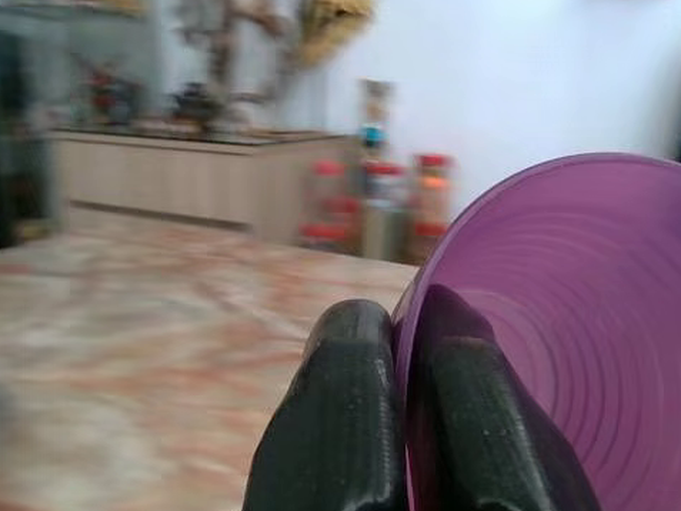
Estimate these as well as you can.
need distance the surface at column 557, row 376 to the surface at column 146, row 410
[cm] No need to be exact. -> 44
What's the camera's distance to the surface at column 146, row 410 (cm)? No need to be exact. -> 50
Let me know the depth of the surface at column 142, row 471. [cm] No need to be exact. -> 42
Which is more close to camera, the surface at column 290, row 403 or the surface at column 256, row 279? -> surface at column 290, row 403
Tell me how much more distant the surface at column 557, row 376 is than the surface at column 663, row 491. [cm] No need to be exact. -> 2
